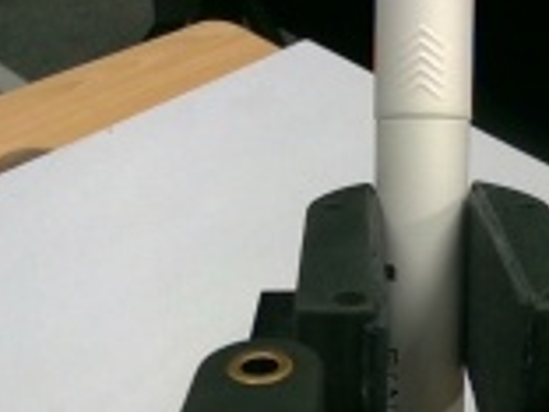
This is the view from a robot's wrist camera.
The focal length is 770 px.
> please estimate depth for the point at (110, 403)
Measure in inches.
13.6 in
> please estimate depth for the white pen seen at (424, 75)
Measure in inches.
3.4 in
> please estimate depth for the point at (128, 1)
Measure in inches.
84.6 in
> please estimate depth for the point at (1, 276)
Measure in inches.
15.9 in
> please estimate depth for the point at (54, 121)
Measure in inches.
21.5 in
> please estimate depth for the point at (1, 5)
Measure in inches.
81.5 in
